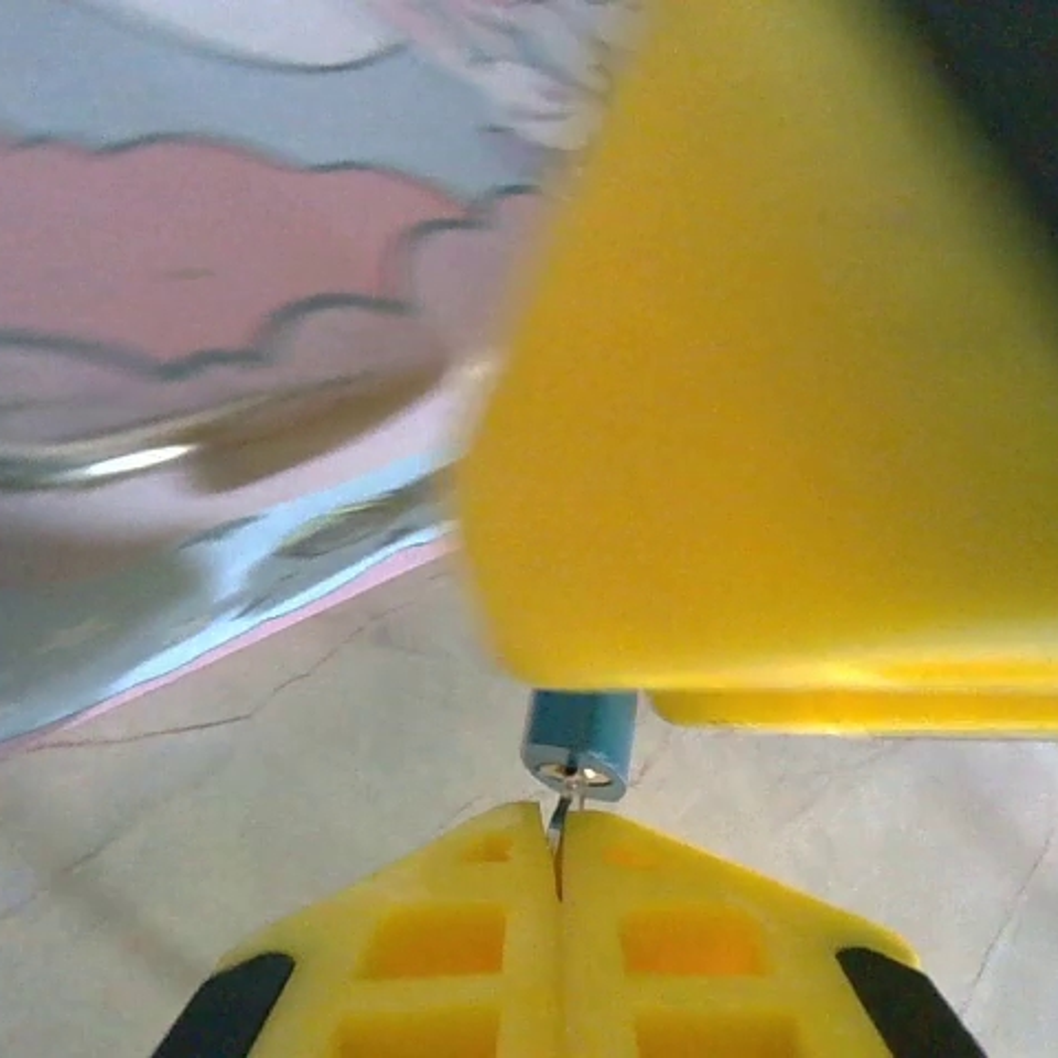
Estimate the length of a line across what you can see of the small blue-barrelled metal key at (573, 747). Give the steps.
True size ≈ 1.1 cm
Endpoints: (524, 744), (631, 752)
Size in the image = sqrt((631 - 524)^2 + (752 - 744)^2) = 107 px
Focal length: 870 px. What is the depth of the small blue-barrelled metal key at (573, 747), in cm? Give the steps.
Distance from the camera = focal length * true size / size in the image = 870 * 1.1 / 107 = 8.9 cm
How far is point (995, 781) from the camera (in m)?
0.201
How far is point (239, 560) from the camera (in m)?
0.119
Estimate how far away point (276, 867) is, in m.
0.108
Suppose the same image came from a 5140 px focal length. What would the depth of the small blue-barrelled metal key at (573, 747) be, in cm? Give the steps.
Distance from the camera = focal length * true size / size in the image = 5140 * 1.1 / 107 = 52.8 cm
